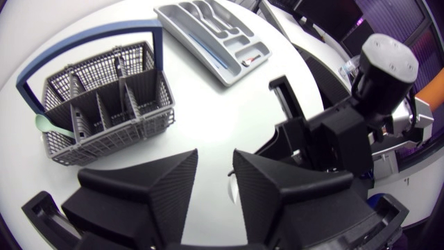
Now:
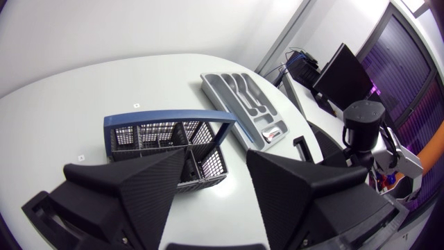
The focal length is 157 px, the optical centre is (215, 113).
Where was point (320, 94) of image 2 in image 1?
[304, 19]
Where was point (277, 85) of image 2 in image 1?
[255, 12]
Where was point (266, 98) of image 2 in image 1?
[238, 20]
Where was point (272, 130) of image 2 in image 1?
[251, 54]
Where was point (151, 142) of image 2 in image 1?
[97, 92]
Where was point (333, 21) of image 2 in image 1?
out of view
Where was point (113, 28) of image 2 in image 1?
[55, 0]
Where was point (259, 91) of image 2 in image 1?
[229, 14]
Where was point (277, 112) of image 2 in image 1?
[253, 34]
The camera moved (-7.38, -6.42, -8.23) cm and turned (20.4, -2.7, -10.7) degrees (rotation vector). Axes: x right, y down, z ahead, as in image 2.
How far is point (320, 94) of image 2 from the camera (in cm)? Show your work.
In image 1: (304, 19)
Lens distortion: too large to triangulate
Depth ≈ 132.6 cm
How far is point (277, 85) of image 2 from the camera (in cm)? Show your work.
In image 1: (255, 12)
Lens distortion: too large to triangulate
Depth ≈ 147.5 cm
